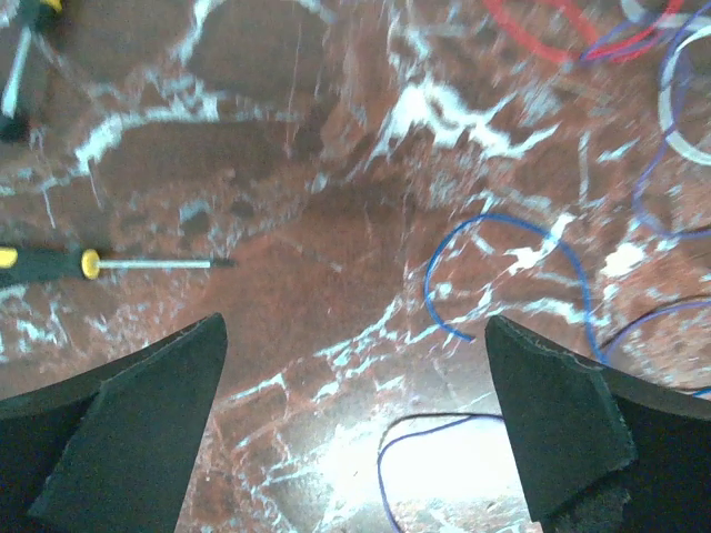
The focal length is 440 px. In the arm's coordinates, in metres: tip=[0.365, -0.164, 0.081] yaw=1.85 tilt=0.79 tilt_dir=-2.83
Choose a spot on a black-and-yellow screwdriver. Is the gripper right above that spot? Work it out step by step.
Black-and-yellow screwdriver: at (23, 265)
Going straight down, the gripper lands at: (350, 286)
Offset right in the image ≈ -0.167 m
Offset up in the image ≈ 0.013 m
Image right, in the arm's axes = (cos(yaw), sin(yaw)) = (cos(1.85), sin(1.85)) = (-0.276, 0.961)
Image up, in the arm's axes = (-sin(yaw), cos(yaw)) = (-0.961, -0.276)
Move = offset right * image right + offset up * image up = -0.167 * (-0.276, 0.961) + 0.013 * (-0.961, -0.276) = (0.034, -0.164) m
Goal = tip + move = (0.365, -0.164) + (0.034, -0.164) = (0.399, -0.328) m
Distance to move = sqrt(0.034^2 + (-0.164)^2) = 0.167 m
Lined up (within 0.02 m)? 0.167 >= 0.02, so no
